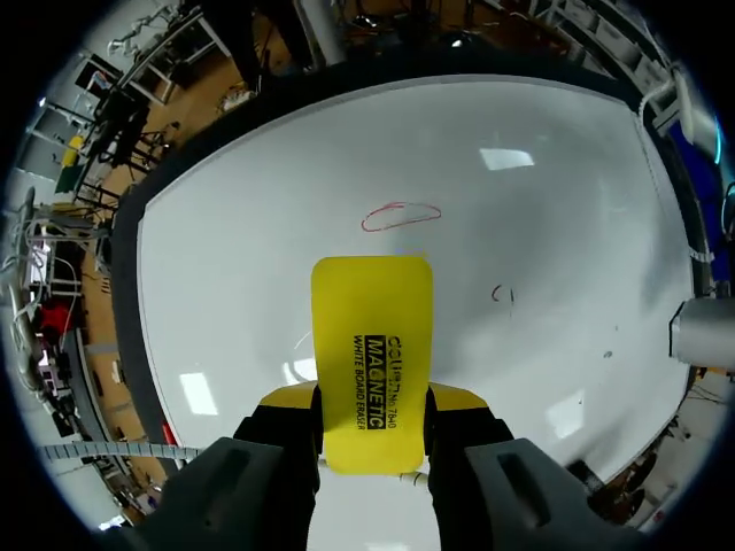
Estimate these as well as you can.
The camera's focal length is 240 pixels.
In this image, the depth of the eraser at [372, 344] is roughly 4 inches.
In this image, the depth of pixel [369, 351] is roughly 4 inches.
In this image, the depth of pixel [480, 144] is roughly 7 inches.
